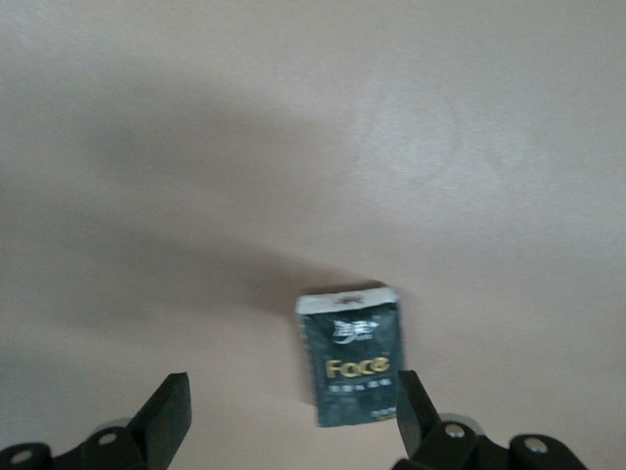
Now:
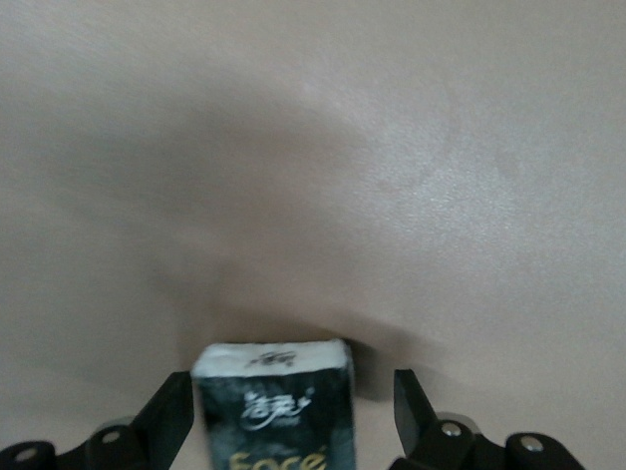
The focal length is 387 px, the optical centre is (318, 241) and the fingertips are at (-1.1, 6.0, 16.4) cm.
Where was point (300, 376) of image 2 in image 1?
[369, 308]
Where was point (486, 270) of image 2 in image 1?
[484, 233]
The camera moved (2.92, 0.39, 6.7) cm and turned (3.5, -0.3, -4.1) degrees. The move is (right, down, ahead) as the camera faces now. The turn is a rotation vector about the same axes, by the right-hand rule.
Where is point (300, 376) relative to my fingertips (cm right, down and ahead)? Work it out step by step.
Match in image 1: (369, 308)
Lens distortion: small
Without the rotation = (369, 308) rotated by (-3.5, 0.3, 4.1) degrees = (366, 336)
Parallax in x = 366 − 300 = 66 px
Pixels from centre = 366 − 318 = 48 px
Depth = (focal length × move right − pixels from centre × move ahead) / parallax = (387 × 2.92 − 48 × 6.7) / 66 = (1130.04 − 321.6) / 66 = 808.44 / 66 = 12.2 cm
Right of the camera = (x − centre x) × depth / focal length = (300 − 318) × 12.2 / 387 = -0.6 cm
Down from the camera = (y − centre y) × depth / focal length = (376 − 241) × 12.2 / 387 = 4.3 cm
From the fingertips = (right, down, depth) − fingertips = (-0.6, 4.3, 12.2) − (-1.1, 6.0, 16.4) = (0.5, -1.7, -4.2) cm
Is that point where the fingertips would close? no
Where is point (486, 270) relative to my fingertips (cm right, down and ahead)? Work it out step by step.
Match in image 1: (484, 233)
Lens distortion: small
Without the rotation = (484, 233) rotated by (-3.5, 0.3, 4.1) degrees = (486, 269)
Parallax in y = 269 − 270 = -1 px, too small to triangulate
Depth by eye ≈ 14.4 cm
Right of the camera = (x − centre x) × depth / focal length = (486 − 318) × 14.4 / 387 = 6.3 cm
Down from the camera = (y − centre y) × depth / focal length = (270 − 241) × 14.4 / 387 = 1.1 cm
From the fingertips = (right, down, depth) − fingertips = (6.3, 1.1, 14.4) − (-1.1, 6.0, 16.4) = (7.4, -4.9, -2.0) cm
Is that point where the fingertips would close? no
